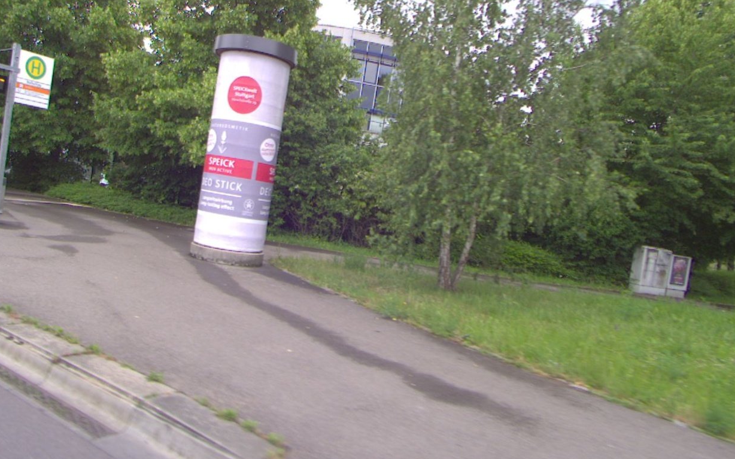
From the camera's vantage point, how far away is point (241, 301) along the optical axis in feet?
24.7

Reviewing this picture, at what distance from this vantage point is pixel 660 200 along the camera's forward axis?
2042cm

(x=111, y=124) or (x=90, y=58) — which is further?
(x=90, y=58)

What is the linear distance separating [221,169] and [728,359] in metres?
8.13

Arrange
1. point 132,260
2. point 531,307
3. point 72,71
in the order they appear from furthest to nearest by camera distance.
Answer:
point 72,71
point 531,307
point 132,260

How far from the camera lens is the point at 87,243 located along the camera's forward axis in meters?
10.4

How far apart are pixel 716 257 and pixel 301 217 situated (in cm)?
1559

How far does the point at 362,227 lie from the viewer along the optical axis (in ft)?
66.3

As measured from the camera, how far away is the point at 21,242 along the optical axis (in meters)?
9.18

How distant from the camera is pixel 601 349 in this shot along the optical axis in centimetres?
755

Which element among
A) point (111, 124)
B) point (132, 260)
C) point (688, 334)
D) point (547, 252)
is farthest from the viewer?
point (547, 252)

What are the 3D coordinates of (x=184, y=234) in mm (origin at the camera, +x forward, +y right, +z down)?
(15358, -4924, 132)

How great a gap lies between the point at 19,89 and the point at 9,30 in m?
13.4

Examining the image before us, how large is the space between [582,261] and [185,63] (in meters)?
14.6

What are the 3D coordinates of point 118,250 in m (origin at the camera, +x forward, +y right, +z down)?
(10.16, -4.45, 0.37)

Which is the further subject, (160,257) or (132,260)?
(160,257)

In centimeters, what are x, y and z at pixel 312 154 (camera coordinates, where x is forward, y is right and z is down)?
(1954, -186, -242)

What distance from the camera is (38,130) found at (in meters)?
22.3

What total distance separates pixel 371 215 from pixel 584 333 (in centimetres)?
1289

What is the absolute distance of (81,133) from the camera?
77.9 feet

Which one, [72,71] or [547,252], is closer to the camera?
[547,252]

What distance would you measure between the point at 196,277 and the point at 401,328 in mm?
3229

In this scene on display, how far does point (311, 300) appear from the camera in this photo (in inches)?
334
